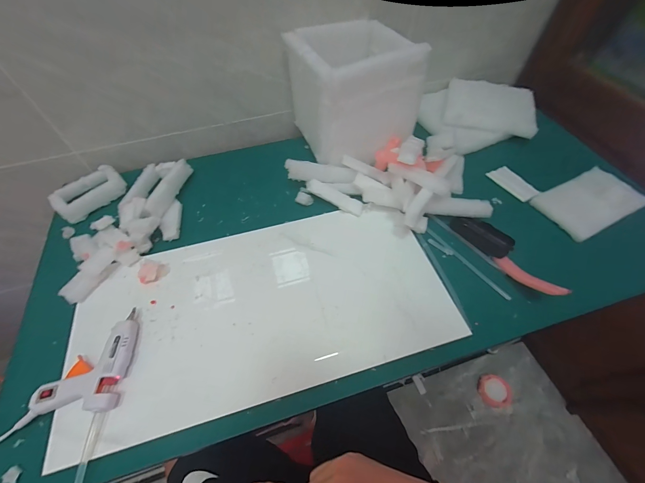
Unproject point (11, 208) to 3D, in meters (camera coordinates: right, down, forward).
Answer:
(-0.859, -0.090, 0.801)

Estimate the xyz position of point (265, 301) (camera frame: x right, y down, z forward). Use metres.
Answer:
(-0.095, 0.100, 0.483)

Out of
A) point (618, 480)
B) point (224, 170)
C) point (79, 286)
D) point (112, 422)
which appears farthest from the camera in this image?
point (618, 480)

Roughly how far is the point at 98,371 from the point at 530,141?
962 mm

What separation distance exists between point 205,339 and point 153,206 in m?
0.295

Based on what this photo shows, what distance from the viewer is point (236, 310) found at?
47.6cm

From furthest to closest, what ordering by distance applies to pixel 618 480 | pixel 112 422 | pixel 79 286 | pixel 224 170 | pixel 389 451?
1. pixel 618 480
2. pixel 224 170
3. pixel 389 451
4. pixel 79 286
5. pixel 112 422

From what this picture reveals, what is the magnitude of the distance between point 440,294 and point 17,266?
1311 millimetres

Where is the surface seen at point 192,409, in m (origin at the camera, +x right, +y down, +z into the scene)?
(-0.178, 0.230, 0.397)

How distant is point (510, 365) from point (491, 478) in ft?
1.293

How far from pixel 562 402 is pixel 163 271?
137.7cm

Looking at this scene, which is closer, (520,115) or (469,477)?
(520,115)

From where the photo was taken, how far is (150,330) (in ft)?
1.501

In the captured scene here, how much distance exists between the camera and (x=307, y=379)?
0.415 m

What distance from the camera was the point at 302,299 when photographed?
0.484 meters

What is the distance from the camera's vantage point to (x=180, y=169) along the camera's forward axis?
0.637 meters

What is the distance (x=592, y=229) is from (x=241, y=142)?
2.579 ft

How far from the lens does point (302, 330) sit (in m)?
0.453

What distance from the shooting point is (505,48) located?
0.768m

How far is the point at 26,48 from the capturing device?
49.4 cm

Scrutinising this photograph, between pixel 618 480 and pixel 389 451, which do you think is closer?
pixel 389 451

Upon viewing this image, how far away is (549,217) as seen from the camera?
1.900ft

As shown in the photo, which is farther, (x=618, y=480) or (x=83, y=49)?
(x=618, y=480)
